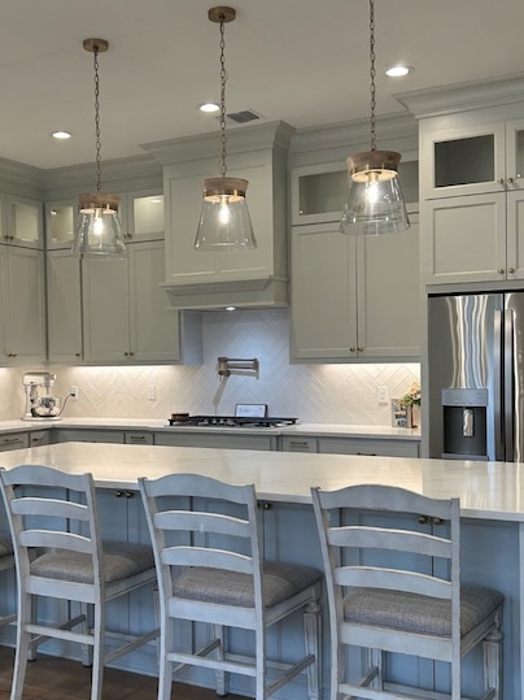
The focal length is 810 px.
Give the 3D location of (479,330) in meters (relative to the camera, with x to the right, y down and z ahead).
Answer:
(1.22, -0.11, 4.66)

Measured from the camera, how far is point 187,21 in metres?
3.60

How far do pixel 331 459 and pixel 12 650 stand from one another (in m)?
1.72

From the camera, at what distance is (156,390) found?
6438 millimetres

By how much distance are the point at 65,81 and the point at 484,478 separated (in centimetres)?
295

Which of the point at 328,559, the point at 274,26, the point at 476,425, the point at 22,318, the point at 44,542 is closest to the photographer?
the point at 328,559

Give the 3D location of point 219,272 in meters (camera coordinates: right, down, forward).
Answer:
(-0.29, -0.53, 5.56)

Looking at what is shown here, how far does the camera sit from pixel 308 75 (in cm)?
438

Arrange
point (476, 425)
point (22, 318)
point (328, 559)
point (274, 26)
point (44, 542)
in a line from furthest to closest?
point (22, 318)
point (476, 425)
point (274, 26)
point (44, 542)
point (328, 559)

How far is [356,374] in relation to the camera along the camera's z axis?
5.71 metres

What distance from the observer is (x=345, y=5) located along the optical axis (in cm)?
348

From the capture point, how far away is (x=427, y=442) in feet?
15.7

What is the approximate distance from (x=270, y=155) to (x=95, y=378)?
2.44 metres

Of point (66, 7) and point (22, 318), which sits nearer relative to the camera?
point (66, 7)

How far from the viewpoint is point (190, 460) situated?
3585 millimetres

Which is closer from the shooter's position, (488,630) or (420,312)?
(488,630)

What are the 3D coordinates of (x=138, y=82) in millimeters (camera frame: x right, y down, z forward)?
(-667, -1434, 4378)

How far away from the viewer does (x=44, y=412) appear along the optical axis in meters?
6.55

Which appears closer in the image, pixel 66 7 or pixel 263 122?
pixel 66 7

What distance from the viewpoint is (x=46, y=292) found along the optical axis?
21.4ft

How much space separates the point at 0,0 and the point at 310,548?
253cm

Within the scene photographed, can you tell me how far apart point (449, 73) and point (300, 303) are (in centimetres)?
177

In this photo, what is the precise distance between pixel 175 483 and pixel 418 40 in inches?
96.4
